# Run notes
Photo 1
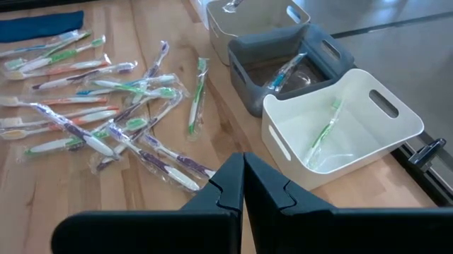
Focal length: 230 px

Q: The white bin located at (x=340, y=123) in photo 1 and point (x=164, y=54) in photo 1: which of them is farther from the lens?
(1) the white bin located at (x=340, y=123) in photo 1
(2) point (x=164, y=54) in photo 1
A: (2) point (x=164, y=54) in photo 1
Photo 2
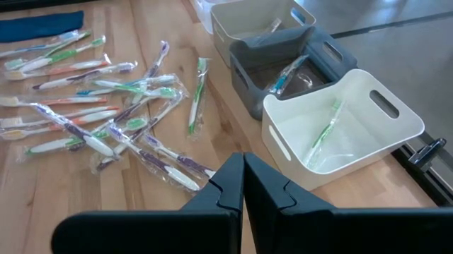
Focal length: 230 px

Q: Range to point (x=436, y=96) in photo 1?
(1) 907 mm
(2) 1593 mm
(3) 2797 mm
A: (2) 1593 mm
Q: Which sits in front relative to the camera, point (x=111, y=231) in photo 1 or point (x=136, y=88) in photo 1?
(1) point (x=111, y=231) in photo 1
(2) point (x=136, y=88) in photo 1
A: (1) point (x=111, y=231) in photo 1
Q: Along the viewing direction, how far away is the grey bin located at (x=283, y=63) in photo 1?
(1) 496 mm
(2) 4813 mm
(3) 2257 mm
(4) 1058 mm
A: (1) 496 mm
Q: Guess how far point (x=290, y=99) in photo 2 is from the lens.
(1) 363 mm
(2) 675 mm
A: (1) 363 mm
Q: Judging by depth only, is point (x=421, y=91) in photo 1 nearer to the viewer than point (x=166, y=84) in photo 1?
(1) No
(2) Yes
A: (1) No
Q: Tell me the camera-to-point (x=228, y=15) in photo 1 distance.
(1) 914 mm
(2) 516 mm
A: (2) 516 mm
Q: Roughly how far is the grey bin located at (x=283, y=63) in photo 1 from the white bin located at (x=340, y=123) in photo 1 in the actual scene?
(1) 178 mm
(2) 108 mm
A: (1) 178 mm
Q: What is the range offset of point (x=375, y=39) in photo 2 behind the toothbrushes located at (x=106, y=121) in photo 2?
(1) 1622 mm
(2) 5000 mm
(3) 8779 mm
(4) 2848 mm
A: (1) 1622 mm
